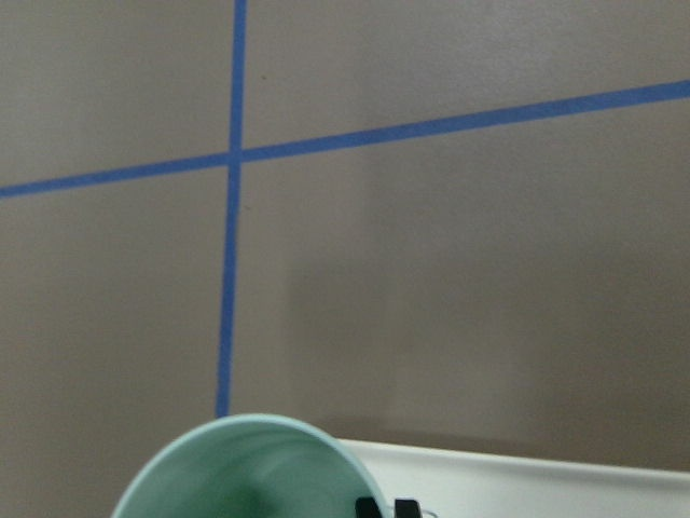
In camera coordinates, the spot at pixel (689, 392) has a depth of 25.6 centimeters.
Of the spot at pixel (610, 405) and the spot at pixel (257, 223), the more remote from the camera is the spot at pixel (257, 223).
The distance separating the spot at pixel (488, 389) and the spot at pixel (257, 223) is roughly 18.2 centimeters.
From the look of it, the spot at pixel (546, 159) is 29.2 centimeters from the camera.
The photo places the spot at pixel (445, 360) at a depth of 29.2 centimeters.
